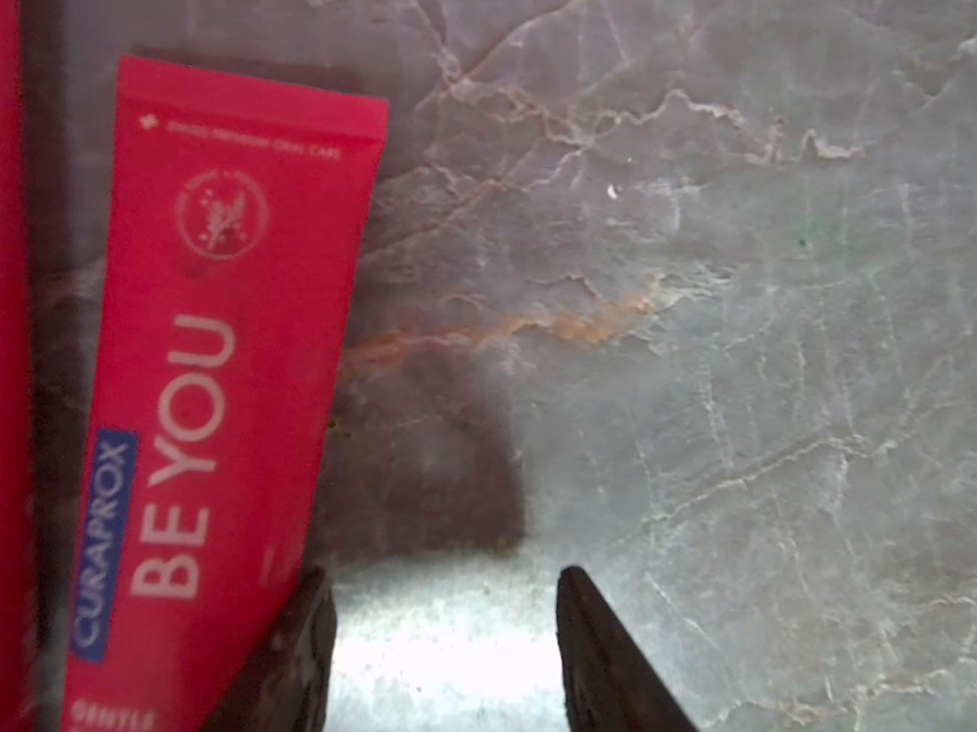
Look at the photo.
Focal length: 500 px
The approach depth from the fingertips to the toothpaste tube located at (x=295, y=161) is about 2.0 cm.
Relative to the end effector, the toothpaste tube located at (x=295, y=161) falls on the left.
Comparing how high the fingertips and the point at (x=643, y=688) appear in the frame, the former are higher.
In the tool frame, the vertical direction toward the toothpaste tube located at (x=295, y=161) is up.
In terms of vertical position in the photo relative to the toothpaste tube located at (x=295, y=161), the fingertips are further down.
